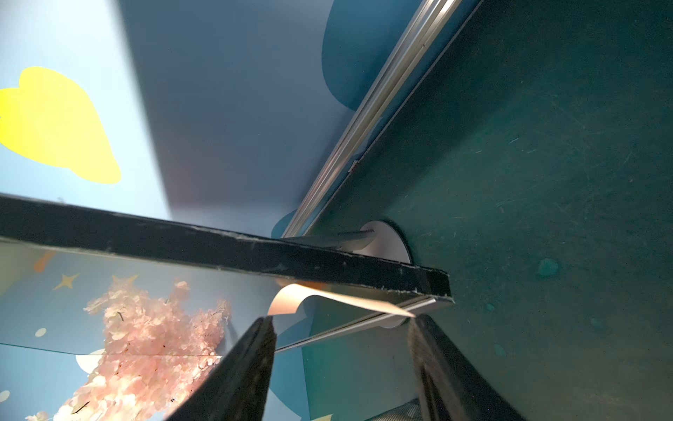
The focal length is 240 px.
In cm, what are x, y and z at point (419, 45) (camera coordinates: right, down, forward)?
(11.9, -20.4, 33.6)

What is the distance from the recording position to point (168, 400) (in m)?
0.559

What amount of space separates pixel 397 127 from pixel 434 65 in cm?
11.4

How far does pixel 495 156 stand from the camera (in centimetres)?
30.0

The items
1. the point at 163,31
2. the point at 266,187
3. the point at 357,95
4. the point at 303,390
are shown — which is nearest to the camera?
the point at 163,31

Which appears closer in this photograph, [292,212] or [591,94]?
[591,94]

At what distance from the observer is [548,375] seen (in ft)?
0.816

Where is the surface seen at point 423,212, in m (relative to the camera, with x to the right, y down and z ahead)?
(0.148, 0.021, 0.400)

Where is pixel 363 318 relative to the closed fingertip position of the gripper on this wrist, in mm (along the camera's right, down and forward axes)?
(17, 37, 93)

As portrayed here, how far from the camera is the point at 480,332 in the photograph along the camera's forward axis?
31.1 centimetres

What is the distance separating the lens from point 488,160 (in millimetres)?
307

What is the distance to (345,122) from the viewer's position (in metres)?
0.497

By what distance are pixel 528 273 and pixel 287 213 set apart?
0.640m

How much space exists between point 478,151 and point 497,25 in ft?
0.488

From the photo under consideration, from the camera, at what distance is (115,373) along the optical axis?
21.15 inches

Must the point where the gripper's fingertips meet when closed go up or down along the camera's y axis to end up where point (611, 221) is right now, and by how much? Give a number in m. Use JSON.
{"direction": "up", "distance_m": 0.031}

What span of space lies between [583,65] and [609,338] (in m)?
0.240

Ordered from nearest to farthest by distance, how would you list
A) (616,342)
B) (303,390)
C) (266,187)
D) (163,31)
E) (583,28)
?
(616,342), (583,28), (163,31), (266,187), (303,390)

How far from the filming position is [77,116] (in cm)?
36.2

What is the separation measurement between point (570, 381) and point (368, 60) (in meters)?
0.453

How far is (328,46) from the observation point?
36.2cm

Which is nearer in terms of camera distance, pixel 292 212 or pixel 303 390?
pixel 292 212

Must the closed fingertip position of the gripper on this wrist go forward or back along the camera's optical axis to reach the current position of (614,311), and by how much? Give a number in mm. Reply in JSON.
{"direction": "forward", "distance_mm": 115}

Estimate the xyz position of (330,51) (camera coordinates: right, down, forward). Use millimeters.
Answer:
(-9, -215, 369)

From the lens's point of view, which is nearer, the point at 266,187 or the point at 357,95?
the point at 357,95

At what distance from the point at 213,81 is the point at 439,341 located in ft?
1.395

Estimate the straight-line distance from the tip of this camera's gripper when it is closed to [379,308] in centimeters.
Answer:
5.1
